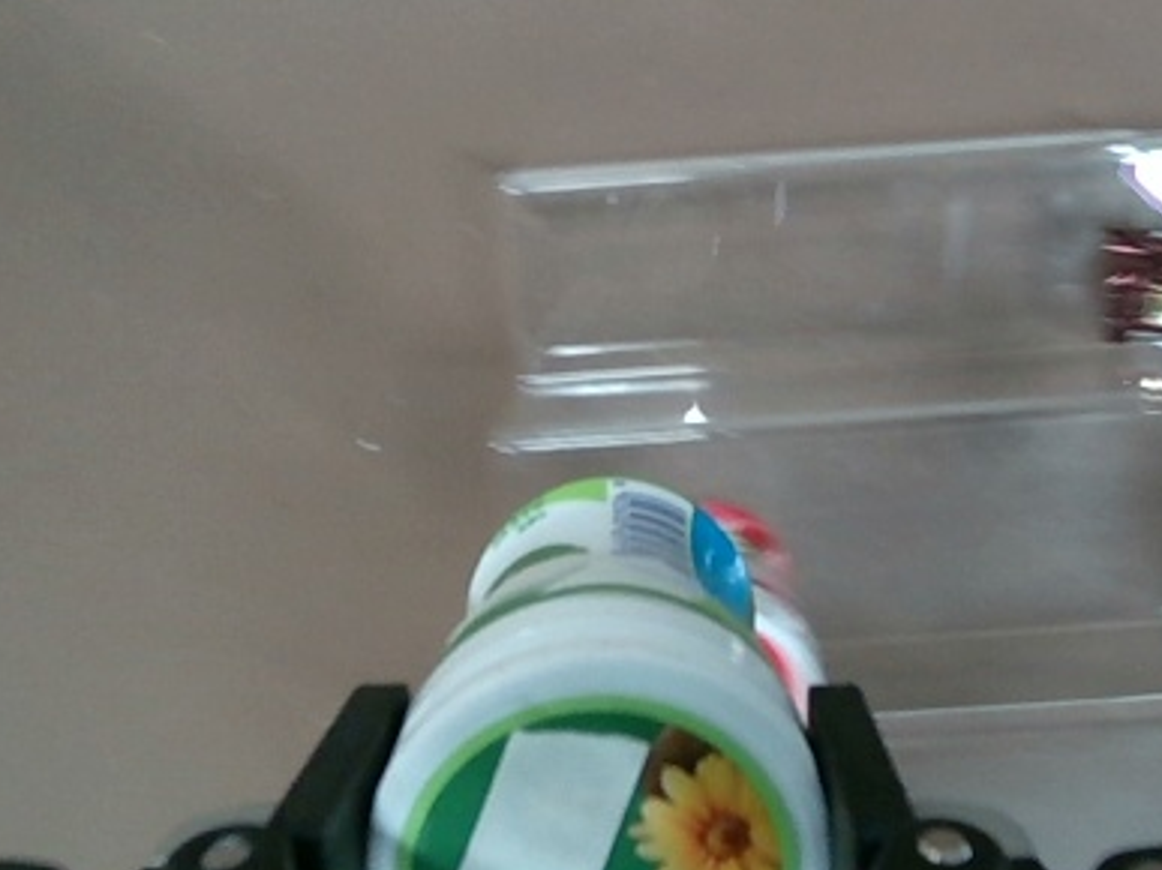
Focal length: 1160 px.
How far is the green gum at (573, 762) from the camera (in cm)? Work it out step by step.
Physical span ≈ 4.8 cm
Endpoints: (388, 762), (815, 762)
Apparent span = 815 - 388 = 427 px
Depth = focal length · physical span / apparent span = 1160 · 4.8 / 427 = 13.0 cm
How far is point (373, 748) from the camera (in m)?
0.131
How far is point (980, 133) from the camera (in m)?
0.437
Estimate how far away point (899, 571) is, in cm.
46.7
